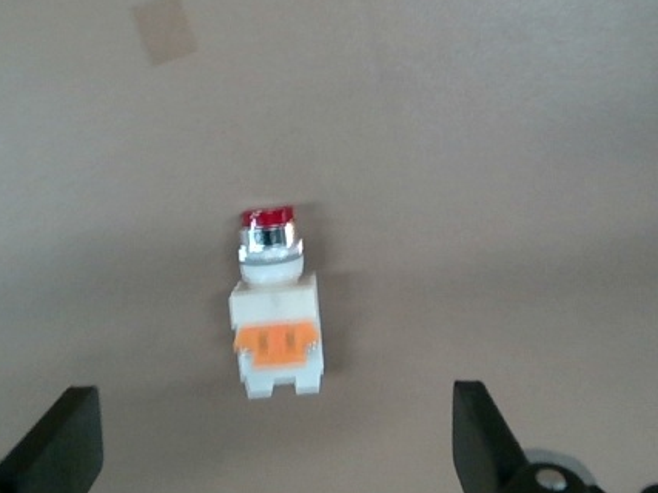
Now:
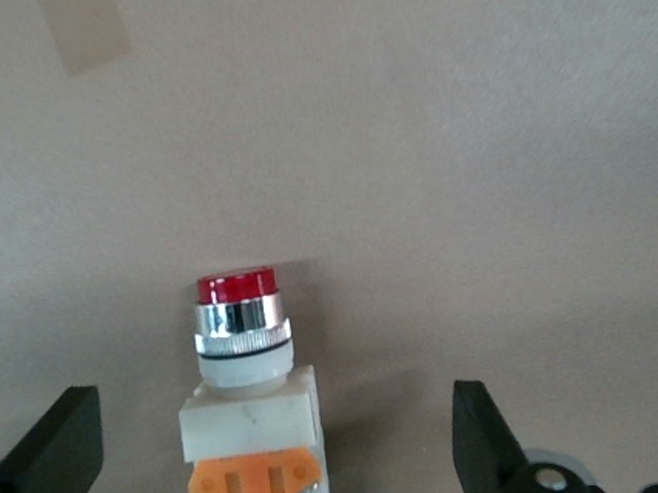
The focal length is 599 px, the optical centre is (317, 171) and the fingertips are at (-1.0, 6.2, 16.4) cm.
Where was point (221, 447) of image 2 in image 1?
[255, 319]
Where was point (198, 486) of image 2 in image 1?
[239, 342]
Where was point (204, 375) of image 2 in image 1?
[243, 275]
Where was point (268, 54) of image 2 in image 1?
[294, 58]
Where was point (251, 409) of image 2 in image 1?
[276, 297]
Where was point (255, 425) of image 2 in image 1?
[277, 307]
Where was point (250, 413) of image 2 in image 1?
[275, 300]
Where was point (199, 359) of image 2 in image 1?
[240, 265]
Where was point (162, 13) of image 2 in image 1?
[220, 24]
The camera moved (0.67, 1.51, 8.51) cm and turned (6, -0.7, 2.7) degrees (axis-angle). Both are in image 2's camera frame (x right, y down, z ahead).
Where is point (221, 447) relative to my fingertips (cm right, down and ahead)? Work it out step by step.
Match in image 1: (255, 319)
Lens distortion: small
Corrected for the turn = (255, 319) rotated by (-6, 0.7, -2.7) degrees = (269, 390)
Shift in y = 390 - 447 = -57 px
Pixels from centre = 390 - 171 = 219 px
Depth = (focal length * move down - pixels from centre * move ahead) / shift = (599 * 1.51 - 219 * 8.51) / (-57) = (904.49 - 1863.69) / (-57) = -959.2 / (-57) = 16.8 cm
Right of the camera = (x - centre x) * depth / focal length = (221 - 317) * 16.8 / 599 = -2.7 cm
Down from the camera = (y - centre y) * depth / focal length = (447 - 171) * 16.8 / 599 = 7.7 cm
From the fingertips = (right, down, depth) - fingertips = (-2.7, 7.7, 16.8) - (-1.0, 6.2, 16.4) = (-1.7, 1.5, 0.4) cm
If I closed now, would that point be between the fingertips? maybe
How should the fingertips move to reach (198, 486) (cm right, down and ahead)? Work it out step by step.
Match in image 1: (239, 342)
Lens distortion: small
Corrected for the turn = (239, 342) rotated by (-6, 0.7, -2.7) degrees = (254, 415)
Shift in y = 415 - 486 = -71 px
Pixels from centre = 415 - 171 = 244 px
Depth = (focal length * move down - pixels from centre * move ahead) / shift = (599 * 1.51 - 244 * 8.51) / (-71) = (904.49 - 2076.44) / (-71) = -1171.95 / (-71) = 16.5 cm
Right of the camera = (x - centre x) * depth / focal length = (198 - 317) * 16.5 / 599 = -3.3 cm
Down from the camera = (y - centre y) * depth / focal length = (486 - 171) * 16.5 / 599 = 8.7 cm
From the fingertips = (right, down, depth) - fingertips = (-3.3, 8.7, 16.5) - (-1.0, 6.2, 16.4) = (-2.3, 2.5, 0.1) cm
If I closed now, would that point be between the fingertips? no
